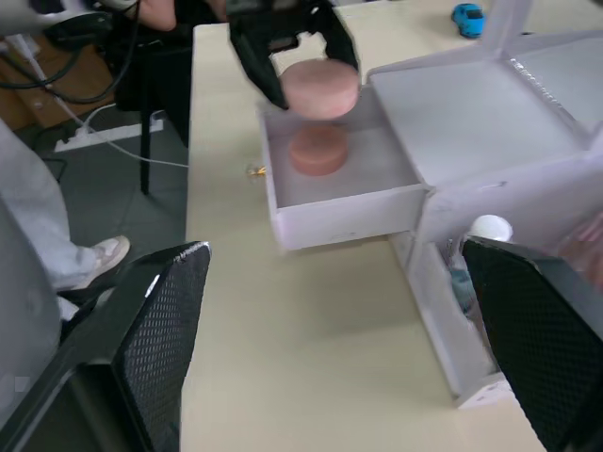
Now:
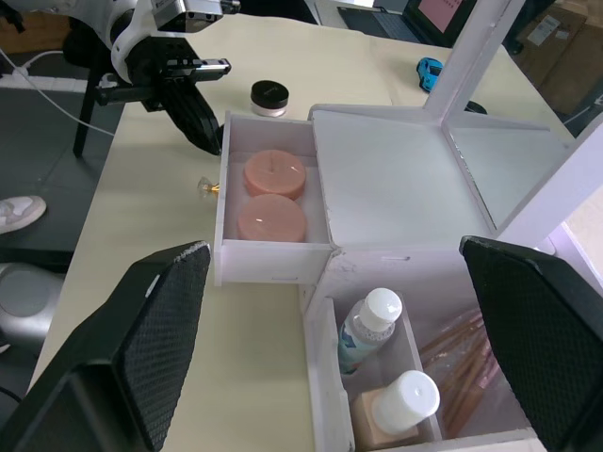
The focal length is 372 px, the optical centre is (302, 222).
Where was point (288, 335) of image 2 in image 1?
[395, 291]
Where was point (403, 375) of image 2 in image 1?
hidden
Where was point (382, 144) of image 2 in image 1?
[447, 88]
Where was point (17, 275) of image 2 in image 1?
hidden
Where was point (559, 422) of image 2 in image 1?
on the gripper
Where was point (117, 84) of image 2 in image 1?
moved
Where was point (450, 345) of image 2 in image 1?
hidden
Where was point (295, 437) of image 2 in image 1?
[427, 380]
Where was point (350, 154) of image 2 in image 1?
[418, 105]
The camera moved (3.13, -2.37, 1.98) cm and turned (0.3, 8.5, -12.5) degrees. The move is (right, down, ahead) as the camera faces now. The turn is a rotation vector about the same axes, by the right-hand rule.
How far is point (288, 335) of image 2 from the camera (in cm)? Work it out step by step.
Match in image 1: (395, 291)
Lens distortion: small
Corrected for the turn = (395, 291) rotated by (-0.3, -8.5, 12.5) degrees = (322, 304)
Disparity in x = 322 - 288 = 34 px
Pixels from centre = 322 - 302 = 20 px
Depth = (focal length × move right - pixels from centre × move ahead) / disparity = (372 × 3.13 - 20 × 1.98) / 34 = (1164.36 - 39.6) / 34 = 1124.76 / 34 = 33.1 cm
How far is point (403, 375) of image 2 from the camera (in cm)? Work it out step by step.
Match in image 1: hidden, so can't triangulate
Depth ≈ 20.5 cm
